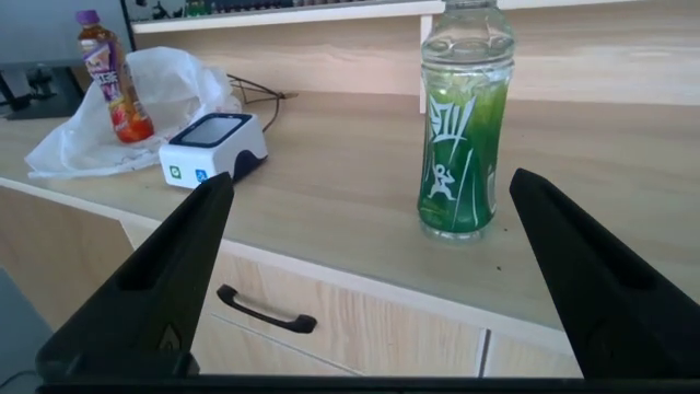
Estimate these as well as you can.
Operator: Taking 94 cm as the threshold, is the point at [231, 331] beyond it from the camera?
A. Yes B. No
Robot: B
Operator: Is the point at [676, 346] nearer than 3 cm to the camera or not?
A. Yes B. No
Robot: B
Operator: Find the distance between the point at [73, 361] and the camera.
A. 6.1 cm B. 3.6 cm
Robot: A
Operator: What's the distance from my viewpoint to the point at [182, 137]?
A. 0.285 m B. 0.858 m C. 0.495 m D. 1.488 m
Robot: C
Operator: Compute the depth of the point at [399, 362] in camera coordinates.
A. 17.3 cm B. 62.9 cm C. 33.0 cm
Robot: C
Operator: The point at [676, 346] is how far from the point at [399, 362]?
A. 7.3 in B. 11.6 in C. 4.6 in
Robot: B
